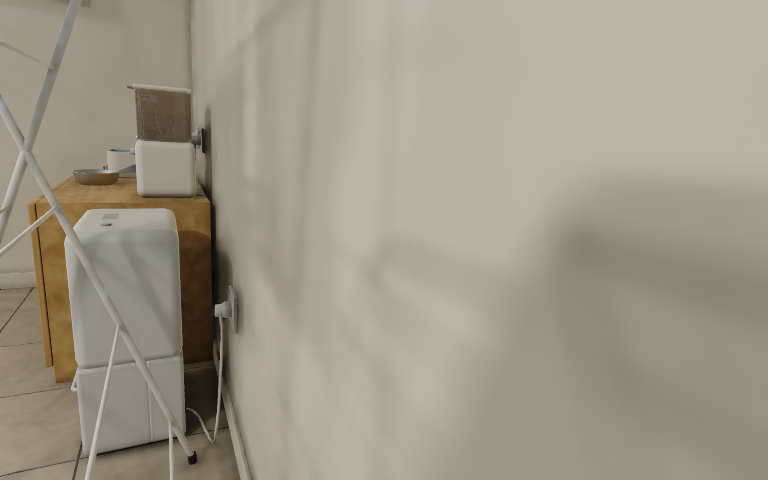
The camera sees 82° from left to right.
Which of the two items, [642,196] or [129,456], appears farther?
[129,456]

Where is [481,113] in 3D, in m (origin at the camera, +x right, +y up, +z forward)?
(0.047, 0.061, 0.212)

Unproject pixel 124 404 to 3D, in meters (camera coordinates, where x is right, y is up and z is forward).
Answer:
(-0.585, -0.371, 0.995)

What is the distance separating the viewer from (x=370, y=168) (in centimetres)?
32.8

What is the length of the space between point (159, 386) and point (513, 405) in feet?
3.401

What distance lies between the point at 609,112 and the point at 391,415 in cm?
24.3

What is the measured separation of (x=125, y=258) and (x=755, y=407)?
1032mm

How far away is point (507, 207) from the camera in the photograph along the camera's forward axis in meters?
0.198

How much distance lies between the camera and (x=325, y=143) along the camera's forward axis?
16.37 inches

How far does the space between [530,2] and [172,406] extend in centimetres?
114.0

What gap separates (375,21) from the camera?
311 mm

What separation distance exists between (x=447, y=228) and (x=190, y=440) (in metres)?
1.090

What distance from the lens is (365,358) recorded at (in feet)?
1.149

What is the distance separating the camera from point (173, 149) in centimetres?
130.0

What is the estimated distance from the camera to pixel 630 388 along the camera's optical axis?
14.9 cm

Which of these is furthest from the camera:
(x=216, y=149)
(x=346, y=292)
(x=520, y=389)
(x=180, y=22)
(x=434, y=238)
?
(x=180, y=22)

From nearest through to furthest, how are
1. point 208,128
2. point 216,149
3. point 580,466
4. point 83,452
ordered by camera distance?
1. point 580,466
2. point 83,452
3. point 216,149
4. point 208,128

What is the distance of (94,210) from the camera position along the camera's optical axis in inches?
43.20

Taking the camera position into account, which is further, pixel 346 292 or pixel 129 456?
pixel 129 456

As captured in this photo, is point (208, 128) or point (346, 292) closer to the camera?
point (346, 292)

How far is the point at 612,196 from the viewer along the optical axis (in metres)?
0.152

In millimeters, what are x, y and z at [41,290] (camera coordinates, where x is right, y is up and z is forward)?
(-922, -136, 1190)

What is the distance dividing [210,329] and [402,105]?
1321mm
